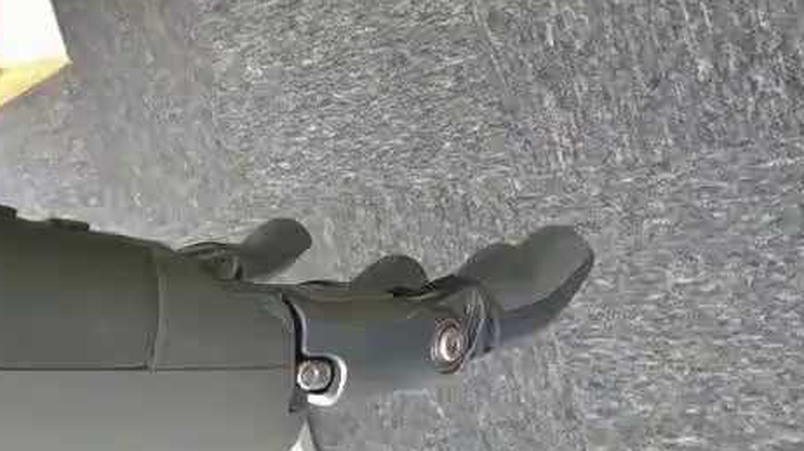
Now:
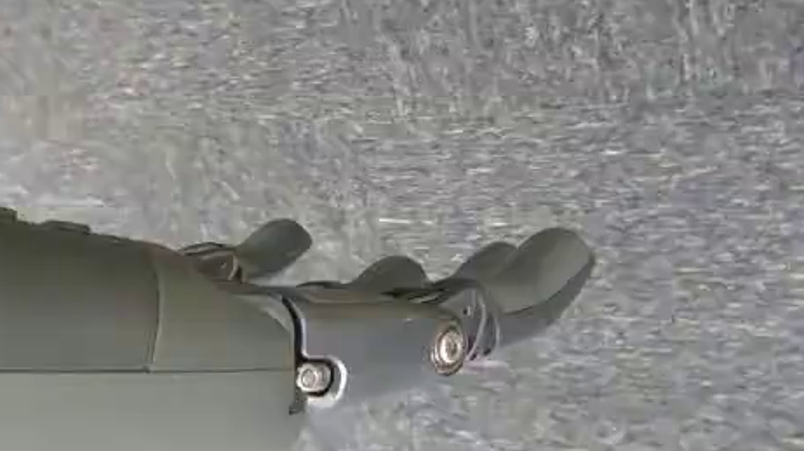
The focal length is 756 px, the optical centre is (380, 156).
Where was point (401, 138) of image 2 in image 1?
[564, 192]
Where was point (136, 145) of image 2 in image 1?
[294, 218]
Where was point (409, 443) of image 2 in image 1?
out of view
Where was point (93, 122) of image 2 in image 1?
[253, 199]
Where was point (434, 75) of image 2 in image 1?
[595, 122]
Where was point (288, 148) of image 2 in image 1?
[444, 212]
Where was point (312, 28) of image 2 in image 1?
[461, 85]
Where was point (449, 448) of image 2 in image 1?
out of view
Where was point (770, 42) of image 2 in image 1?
out of view
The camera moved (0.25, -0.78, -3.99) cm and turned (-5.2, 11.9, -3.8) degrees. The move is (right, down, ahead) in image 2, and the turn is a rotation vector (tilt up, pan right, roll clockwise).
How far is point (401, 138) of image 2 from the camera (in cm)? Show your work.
Match in image 1: (564, 192)
Lens distortion: small
Without the rotation = (564, 192) rotated by (5.2, -11.9, 3.8) degrees = (403, 130)
Shift in y = 130 − 138 = -8 px, too small to triangulate
Estimated depth ≈ 87.4 cm
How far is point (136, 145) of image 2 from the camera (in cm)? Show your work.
Match in image 1: (294, 218)
Lens distortion: small
Without the rotation = (294, 218) rotated by (5.2, -11.9, 3.8) degrees = (127, 139)
Shift in x = 127 − 136 = -9 px, too small to triangulate
Estimated depth ≈ 111.0 cm
